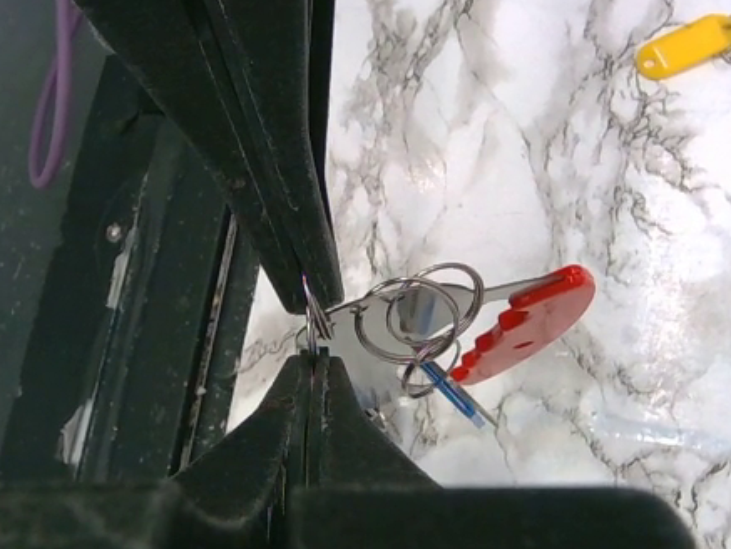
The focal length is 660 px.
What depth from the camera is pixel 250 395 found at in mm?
364

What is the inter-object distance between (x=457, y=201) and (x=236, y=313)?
14.3cm

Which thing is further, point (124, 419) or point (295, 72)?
point (124, 419)

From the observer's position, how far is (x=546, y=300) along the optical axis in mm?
173

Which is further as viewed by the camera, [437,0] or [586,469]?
[437,0]

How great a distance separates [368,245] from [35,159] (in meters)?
0.262

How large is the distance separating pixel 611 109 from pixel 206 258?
0.244 meters

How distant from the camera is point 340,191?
38.3 centimetres

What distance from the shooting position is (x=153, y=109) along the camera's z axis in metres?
0.437

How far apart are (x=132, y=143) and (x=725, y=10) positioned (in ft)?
1.174

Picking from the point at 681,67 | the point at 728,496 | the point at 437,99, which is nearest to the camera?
the point at 728,496

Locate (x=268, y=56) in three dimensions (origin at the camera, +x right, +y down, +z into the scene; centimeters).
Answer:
(-1.5, -3.4, 10.3)

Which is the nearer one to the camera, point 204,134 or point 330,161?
point 204,134

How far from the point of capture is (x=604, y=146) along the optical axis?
34.4 cm

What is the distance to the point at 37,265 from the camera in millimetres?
433

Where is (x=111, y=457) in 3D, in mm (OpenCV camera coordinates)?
(-150, 108, 379)

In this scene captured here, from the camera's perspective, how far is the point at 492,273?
342 millimetres

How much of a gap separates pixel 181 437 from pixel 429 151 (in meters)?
0.216

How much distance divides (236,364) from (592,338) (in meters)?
0.193

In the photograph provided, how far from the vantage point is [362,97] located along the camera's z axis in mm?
396

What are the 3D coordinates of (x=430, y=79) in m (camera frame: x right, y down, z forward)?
(0.038, -0.113, 0.386)

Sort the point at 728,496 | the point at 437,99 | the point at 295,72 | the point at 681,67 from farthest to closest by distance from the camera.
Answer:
the point at 437,99 → the point at 681,67 → the point at 728,496 → the point at 295,72

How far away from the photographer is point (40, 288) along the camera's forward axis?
42.7 cm
